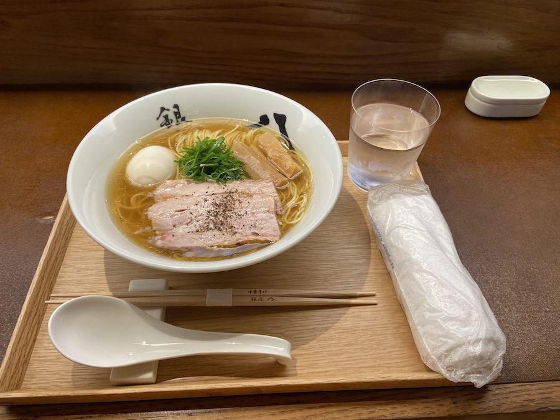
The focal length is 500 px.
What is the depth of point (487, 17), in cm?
50.8
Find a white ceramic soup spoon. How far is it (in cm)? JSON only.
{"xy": [141, 336], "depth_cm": 31.8}
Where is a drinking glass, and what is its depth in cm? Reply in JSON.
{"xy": [387, 130], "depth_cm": 43.2}
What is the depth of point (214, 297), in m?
0.338
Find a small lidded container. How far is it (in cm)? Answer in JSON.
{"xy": [506, 96], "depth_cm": 51.4}
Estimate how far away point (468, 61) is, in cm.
54.6
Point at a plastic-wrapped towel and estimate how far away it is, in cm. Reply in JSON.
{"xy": [435, 285], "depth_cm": 33.2}
